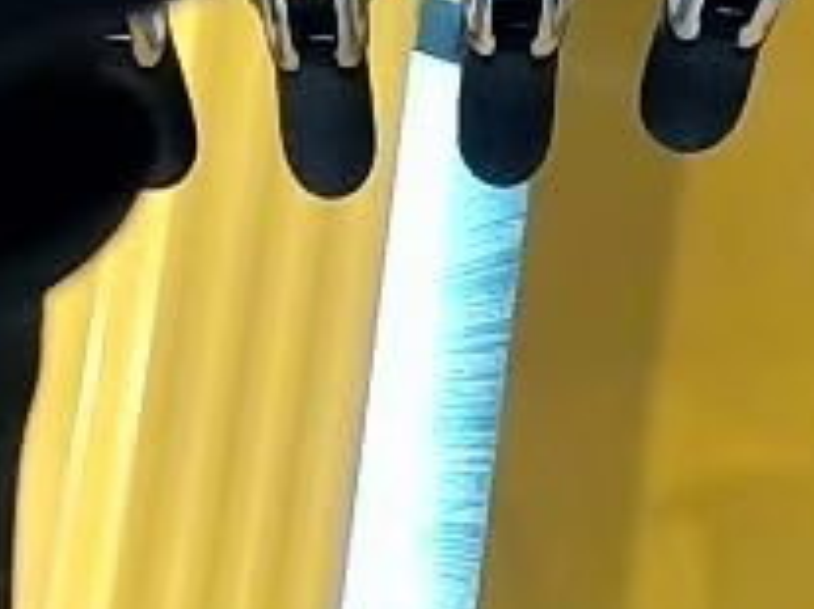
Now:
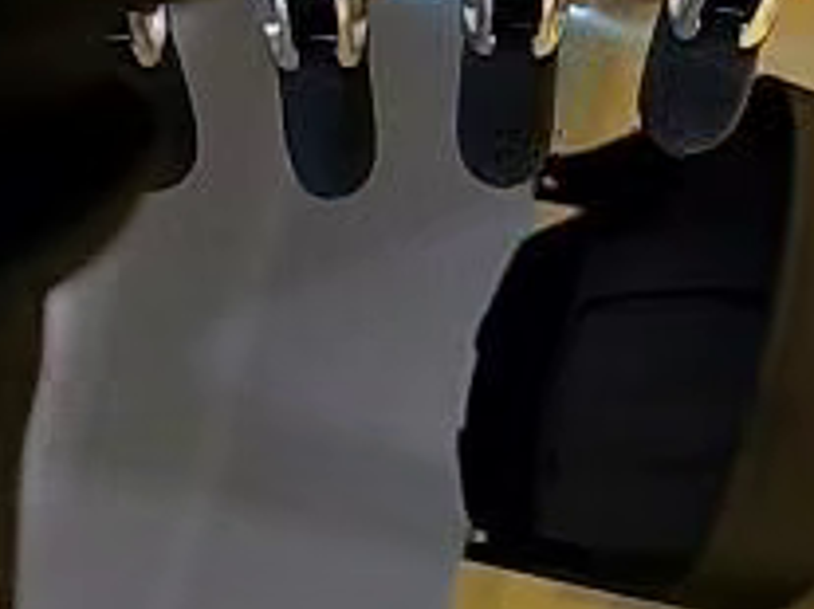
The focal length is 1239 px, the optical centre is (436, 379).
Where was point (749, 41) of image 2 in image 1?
on the gripper
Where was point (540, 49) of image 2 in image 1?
on the gripper
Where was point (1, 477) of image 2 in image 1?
on the gripper
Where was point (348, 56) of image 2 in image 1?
on the gripper
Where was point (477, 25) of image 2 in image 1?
on the gripper
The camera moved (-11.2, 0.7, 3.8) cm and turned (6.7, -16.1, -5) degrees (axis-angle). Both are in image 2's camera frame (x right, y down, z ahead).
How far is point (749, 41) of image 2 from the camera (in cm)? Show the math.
In image 1: it moves with the camera, so can't triangulate
Estimated depth ≈ 17.0 cm
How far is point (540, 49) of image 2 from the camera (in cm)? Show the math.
In image 1: it moves with the camera, so can't triangulate
Estimated depth ≈ 17.7 cm
